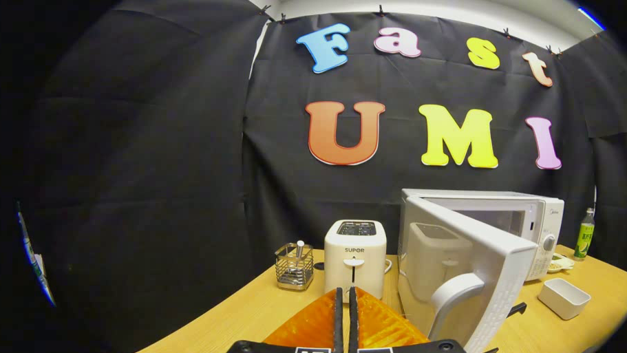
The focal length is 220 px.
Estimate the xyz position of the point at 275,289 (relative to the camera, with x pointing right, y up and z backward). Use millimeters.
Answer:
(-93, -275, -419)

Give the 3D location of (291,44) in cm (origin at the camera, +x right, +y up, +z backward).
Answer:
(-13.8, 72.6, -88.7)

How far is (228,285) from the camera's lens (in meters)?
0.713

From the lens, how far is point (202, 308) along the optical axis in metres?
0.606

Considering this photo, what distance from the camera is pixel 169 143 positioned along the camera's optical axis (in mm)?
595

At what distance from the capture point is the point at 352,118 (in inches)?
31.58

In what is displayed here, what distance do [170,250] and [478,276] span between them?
772 millimetres

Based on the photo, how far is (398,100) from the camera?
782mm

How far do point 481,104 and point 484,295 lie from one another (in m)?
0.966

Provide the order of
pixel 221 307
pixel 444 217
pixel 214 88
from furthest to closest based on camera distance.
1. pixel 214 88
2. pixel 221 307
3. pixel 444 217

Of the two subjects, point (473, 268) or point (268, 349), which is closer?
point (268, 349)

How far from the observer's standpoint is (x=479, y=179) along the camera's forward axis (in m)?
0.668

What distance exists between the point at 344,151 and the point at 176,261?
0.742 meters

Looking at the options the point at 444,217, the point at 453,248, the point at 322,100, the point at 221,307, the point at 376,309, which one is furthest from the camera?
the point at 322,100

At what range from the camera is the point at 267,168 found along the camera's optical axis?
0.833m

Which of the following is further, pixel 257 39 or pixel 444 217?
pixel 257 39

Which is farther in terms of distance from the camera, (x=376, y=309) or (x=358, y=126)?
(x=358, y=126)

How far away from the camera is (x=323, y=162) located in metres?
0.805

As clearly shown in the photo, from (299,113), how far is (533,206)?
0.833m

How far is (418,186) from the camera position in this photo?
72.8 cm

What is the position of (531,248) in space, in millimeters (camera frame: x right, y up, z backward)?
(127, -46, -75)

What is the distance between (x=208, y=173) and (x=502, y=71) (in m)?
1.397

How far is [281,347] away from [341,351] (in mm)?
25
